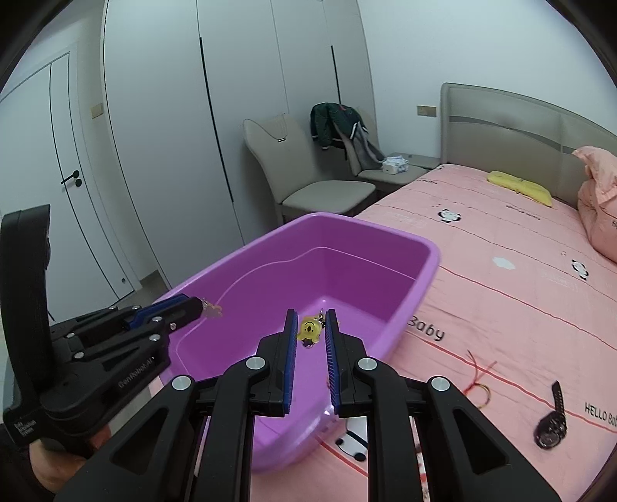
<question>For this image, determine the depth of the yellow smiley keychain charm at 309,329. Roughly is fine.</question>
<answer>Approx. 13 cm.</answer>
<question>What distance is the spot at 345,340 from the camera at? Roughly is fine.</question>
<answer>Approx. 10 cm.</answer>
<question>The spot at 123,354 or the purple plastic tub at 428,267: which one is nearer the camera?</question>
<answer>The spot at 123,354.</answer>
<question>Estimate the camera's range to the wardrobe at 154,135. Roughly is fine.</question>
<answer>Approx. 80 cm.</answer>
<question>Compute the depth of the spot at 300,195 in camera coordinates. Roughly is fine.</question>
<answer>Approx. 117 cm.</answer>
<question>The spot at 469,119 and the spot at 338,156: which of them is farther from the lens?</question>
<answer>The spot at 338,156.</answer>
<question>What's the camera's distance to the spot at 346,424? Roughly is fine.</question>
<answer>Approx. 28 cm.</answer>
<question>How far is the purple plastic tub at 428,267 away from the yellow smiley keychain charm at 309,329? Roughly is fine.</question>
<answer>Approx. 20 cm.</answer>
